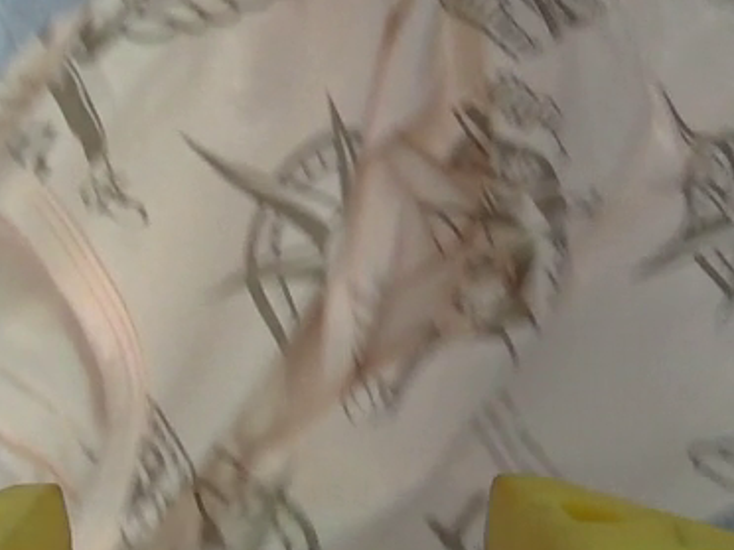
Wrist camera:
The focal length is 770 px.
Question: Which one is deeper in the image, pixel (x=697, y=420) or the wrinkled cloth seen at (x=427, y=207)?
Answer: Pixel (x=697, y=420), it's more distant.

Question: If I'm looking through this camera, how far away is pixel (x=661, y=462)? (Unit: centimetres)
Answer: Its depth is about 30.3 centimetres.

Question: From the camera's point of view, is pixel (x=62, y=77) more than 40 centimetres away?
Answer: No.

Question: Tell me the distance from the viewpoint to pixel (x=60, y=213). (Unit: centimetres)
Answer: About 20.6 centimetres.

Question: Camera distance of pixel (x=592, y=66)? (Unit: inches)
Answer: The camera is 11.7 inches from pixel (x=592, y=66).

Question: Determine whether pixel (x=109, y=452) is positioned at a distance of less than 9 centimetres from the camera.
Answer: No.

